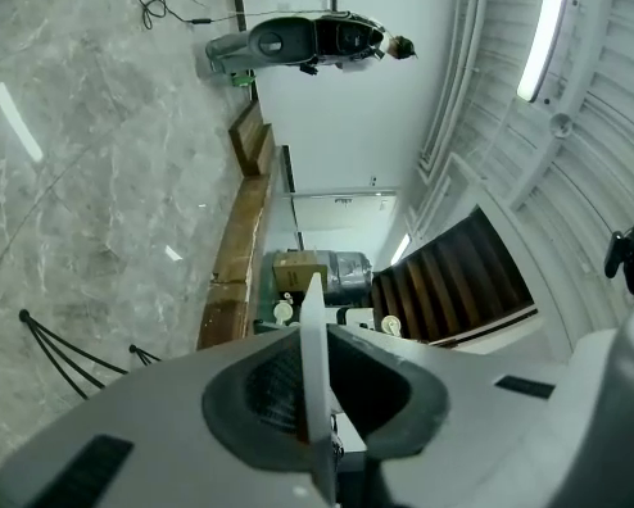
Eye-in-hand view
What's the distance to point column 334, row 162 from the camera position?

approx. 2.90 m

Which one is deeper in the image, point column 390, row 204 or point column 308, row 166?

point column 390, row 204

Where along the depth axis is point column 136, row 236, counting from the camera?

approx. 0.65 m

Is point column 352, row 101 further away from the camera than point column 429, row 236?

no

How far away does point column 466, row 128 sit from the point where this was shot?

approx. 1.96 m

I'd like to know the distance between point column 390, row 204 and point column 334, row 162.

approx. 1.60 m

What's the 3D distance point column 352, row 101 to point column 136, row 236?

approx. 2.71 m

